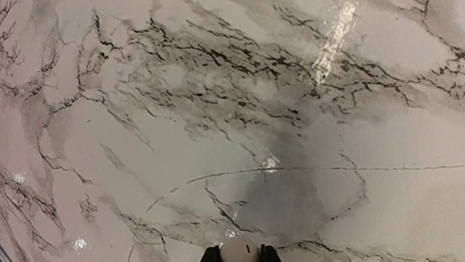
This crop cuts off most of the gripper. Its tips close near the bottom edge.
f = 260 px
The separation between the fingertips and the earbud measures 0.4 inches.
